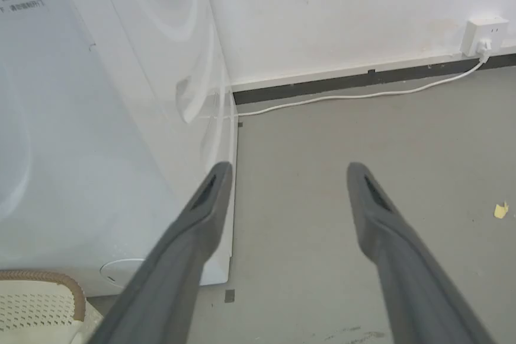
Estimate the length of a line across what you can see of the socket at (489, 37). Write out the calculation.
True size ≈ 10.6 cm
Edge pixels: (463, 37), (504, 37)
Apparent size = 504 - 463 = 41 px
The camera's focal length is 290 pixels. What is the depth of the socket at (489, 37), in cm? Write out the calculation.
Depth = focal length * true size / apparent size = 290 * 10.6 / 41 = 75.0 cm
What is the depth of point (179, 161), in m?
0.324
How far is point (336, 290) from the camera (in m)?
0.460
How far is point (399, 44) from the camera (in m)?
0.764
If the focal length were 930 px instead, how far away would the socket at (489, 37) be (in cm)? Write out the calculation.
Depth = focal length * true size / apparent size = 930 * 10.6 / 41 = 240.4 cm
